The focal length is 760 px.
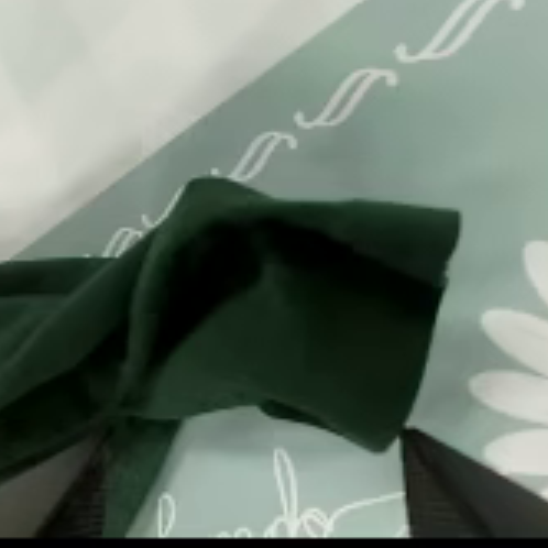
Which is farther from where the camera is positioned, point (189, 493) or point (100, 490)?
point (189, 493)

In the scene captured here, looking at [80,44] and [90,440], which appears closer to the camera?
[90,440]

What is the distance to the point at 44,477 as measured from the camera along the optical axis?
155 mm

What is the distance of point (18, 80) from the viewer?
0.274 meters

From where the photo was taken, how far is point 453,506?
160mm

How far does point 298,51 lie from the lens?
216 millimetres

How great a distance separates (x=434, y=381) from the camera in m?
0.226

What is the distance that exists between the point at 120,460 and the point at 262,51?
0.534 ft

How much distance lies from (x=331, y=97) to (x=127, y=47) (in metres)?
0.074

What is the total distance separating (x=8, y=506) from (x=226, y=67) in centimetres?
14.3

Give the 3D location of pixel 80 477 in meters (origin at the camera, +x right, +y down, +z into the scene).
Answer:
(-0.042, 0.044, 0.162)

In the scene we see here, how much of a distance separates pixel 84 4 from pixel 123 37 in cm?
1.9

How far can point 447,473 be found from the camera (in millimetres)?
164

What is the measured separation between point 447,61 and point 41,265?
171 millimetres

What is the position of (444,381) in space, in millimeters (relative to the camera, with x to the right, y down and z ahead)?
(50, 32, 225)

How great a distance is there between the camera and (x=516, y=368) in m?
0.212

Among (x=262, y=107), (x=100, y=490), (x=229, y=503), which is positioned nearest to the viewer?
(x=100, y=490)

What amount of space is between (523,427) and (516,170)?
2.90 inches

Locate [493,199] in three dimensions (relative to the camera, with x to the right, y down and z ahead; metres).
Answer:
(0.057, -0.019, 0.201)

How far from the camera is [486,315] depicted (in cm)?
21.1

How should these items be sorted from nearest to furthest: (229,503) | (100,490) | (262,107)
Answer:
(100,490), (262,107), (229,503)

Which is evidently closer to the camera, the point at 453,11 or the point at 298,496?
the point at 453,11

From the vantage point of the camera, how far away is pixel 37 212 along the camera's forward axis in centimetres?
29.0
